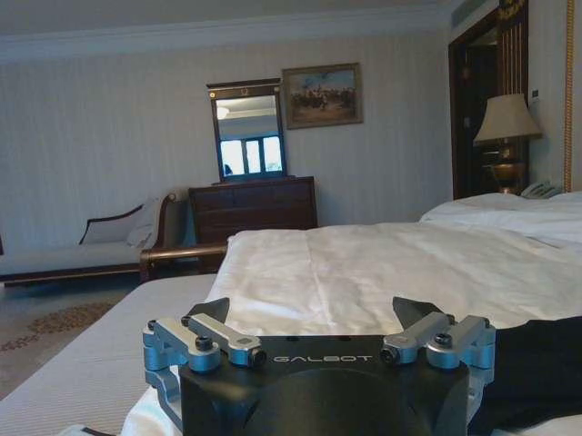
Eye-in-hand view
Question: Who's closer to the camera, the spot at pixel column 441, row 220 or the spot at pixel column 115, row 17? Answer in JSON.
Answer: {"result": "spot at pixel column 441, row 220"}

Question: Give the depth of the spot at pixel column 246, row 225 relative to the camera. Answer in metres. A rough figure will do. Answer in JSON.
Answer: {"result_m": 3.4}

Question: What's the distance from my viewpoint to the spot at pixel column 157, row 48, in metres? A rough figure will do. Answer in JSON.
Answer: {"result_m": 3.6}

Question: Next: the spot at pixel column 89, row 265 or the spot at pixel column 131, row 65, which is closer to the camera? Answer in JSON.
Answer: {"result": "spot at pixel column 89, row 265"}

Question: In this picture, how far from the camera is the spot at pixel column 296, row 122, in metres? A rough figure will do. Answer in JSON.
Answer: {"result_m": 3.7}

